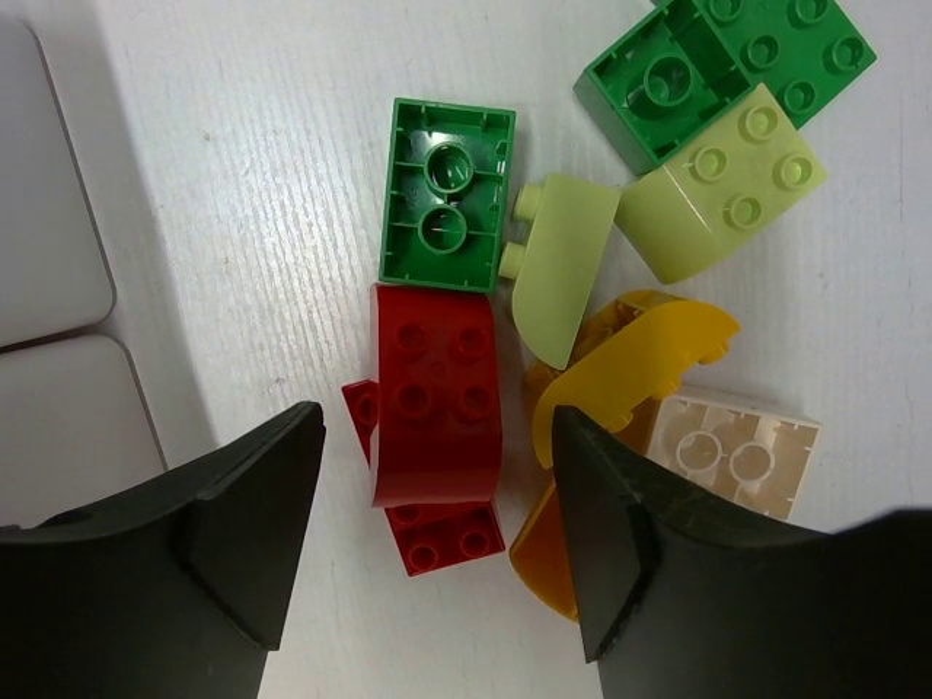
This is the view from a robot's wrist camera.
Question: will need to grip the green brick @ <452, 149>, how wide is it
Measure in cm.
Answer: Looks like 3.1 centimeters.

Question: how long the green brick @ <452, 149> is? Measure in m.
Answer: Roughly 0.047 meters.

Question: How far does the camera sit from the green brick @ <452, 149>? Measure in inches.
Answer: I'd estimate 5.9 inches.

